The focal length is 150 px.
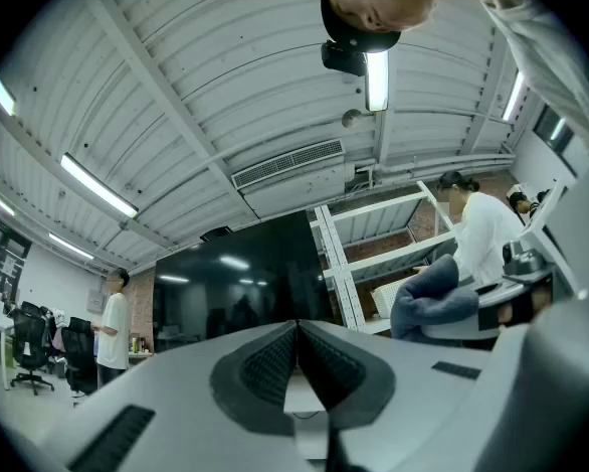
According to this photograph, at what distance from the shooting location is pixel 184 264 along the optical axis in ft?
2.877

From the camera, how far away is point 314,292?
0.643 m

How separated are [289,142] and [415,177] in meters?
1.727

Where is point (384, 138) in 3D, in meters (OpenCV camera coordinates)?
(1.026, -1.136, 1.449)

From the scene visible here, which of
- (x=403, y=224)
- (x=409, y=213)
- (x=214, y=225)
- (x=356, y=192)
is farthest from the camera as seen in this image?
(x=214, y=225)

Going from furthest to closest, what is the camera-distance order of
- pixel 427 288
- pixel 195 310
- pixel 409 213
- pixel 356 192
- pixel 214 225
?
1. pixel 214 225
2. pixel 356 192
3. pixel 409 213
4. pixel 195 310
5. pixel 427 288

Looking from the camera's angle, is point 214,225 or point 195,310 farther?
point 214,225

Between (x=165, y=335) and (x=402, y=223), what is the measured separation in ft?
7.765

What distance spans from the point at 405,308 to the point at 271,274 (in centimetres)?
66.6

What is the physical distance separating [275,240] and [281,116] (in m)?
1.366

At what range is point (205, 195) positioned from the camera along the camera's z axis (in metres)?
1.982

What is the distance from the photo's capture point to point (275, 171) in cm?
158.4

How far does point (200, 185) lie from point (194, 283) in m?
1.567

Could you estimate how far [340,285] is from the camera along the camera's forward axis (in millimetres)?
943

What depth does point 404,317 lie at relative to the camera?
96 mm

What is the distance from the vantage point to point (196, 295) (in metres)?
0.761

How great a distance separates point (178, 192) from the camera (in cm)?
181.5

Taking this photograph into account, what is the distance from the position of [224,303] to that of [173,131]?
69.49 inches

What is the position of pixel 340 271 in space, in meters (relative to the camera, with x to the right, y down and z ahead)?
(0.311, 0.237, 0.987)

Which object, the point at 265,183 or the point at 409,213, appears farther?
the point at 265,183

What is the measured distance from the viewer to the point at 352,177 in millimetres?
1746

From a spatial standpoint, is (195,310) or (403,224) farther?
(403,224)

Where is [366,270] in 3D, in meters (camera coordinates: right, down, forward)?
(0.609, 0.285, 1.194)
